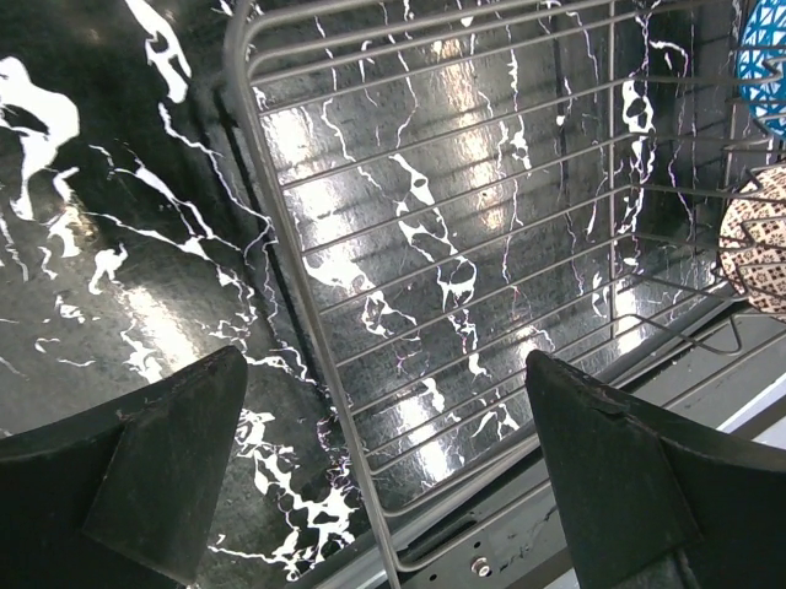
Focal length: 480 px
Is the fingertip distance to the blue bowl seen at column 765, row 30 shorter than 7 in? No.
